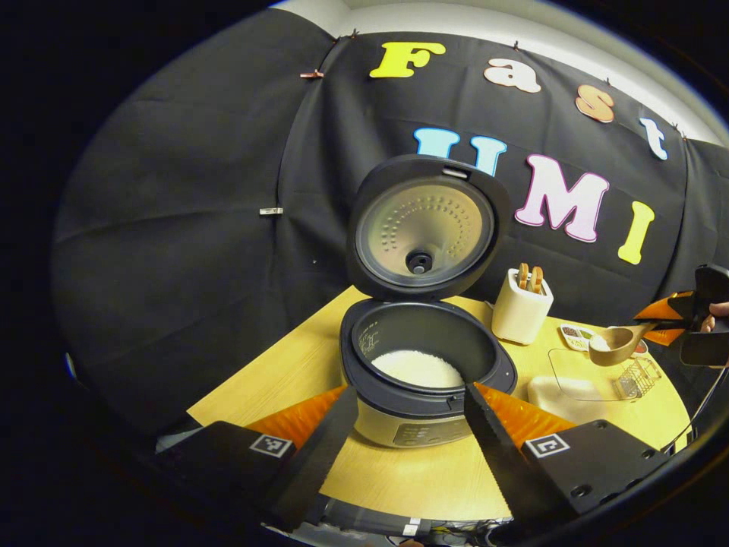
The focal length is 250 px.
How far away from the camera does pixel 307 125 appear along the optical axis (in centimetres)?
83.2

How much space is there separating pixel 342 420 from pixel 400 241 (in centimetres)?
29.6

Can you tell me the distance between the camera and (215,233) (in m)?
0.69

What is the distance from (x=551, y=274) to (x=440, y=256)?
0.64m

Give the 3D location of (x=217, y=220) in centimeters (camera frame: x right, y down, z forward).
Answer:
(-49.9, -19.6, 68.5)

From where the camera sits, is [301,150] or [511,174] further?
[301,150]

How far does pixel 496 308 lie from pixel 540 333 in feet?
0.59

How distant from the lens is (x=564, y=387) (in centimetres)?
32.3

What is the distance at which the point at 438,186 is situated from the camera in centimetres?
28.0

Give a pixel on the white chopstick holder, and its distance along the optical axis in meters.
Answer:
(521, 308), 0.498 meters

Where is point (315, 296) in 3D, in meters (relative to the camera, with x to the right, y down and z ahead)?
(-0.211, 0.109, 1.016)

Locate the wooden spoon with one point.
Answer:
(613,345)

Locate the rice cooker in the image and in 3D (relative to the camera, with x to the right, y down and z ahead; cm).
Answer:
[423, 396], at (5.7, 14.9, 22.3)

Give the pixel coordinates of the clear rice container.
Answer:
[578,381]

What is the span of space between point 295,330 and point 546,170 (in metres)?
0.97

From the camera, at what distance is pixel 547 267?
0.69 metres

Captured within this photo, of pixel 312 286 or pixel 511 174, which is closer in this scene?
pixel 511 174

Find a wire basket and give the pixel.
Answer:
[639, 375]

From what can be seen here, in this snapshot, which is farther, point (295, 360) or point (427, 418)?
point (295, 360)

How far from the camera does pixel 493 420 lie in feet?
0.27

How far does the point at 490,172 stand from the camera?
2.248 ft

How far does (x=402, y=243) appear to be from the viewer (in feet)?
1.18
